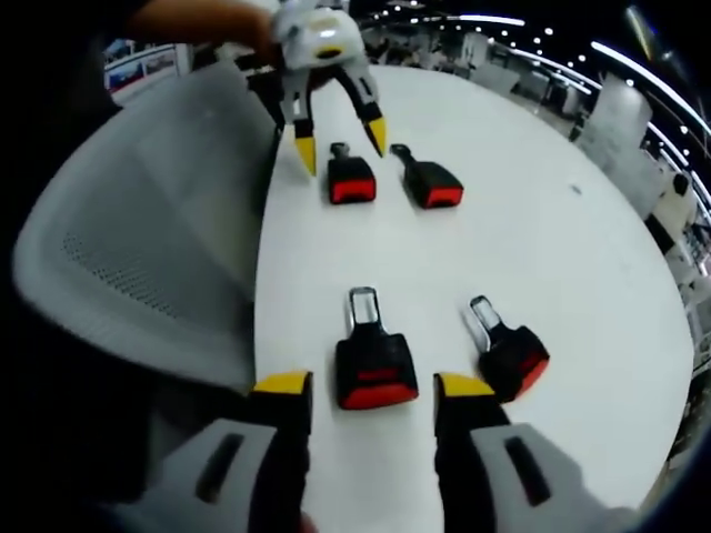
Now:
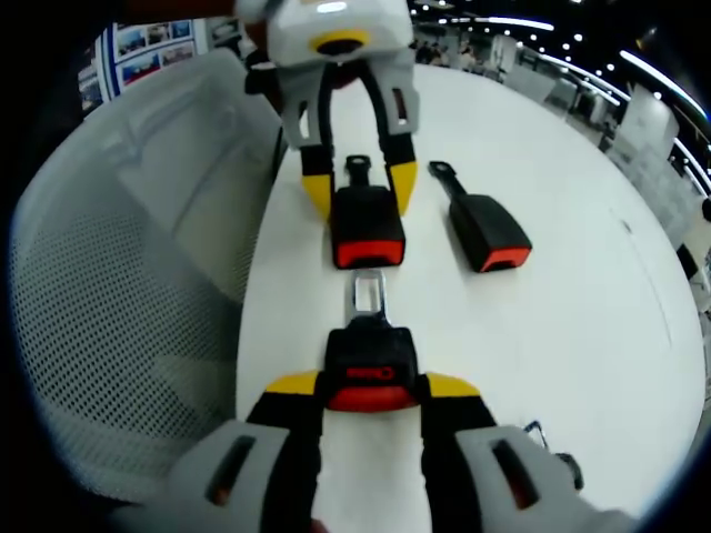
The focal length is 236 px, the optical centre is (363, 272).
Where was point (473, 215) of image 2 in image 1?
[420, 172]
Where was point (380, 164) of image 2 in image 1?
[354, 148]
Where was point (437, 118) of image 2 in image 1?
[401, 113]
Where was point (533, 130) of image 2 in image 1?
[491, 118]
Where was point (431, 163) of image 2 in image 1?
[393, 146]
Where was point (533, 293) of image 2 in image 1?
[472, 223]
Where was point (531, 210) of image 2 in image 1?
[474, 174]
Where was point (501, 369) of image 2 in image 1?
[448, 266]
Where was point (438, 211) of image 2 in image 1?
[397, 176]
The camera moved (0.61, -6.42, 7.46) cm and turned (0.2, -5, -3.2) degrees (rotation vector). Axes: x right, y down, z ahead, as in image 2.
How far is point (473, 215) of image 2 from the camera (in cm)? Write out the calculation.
Match in image 1: (420, 172)
Lens distortion: too large to triangulate
Estimated depth ≈ 16.1 cm
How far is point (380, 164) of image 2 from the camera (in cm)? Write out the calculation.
Match in image 1: (354, 148)
Lens distortion: too large to triangulate
Estimated depth ≈ 24.7 cm
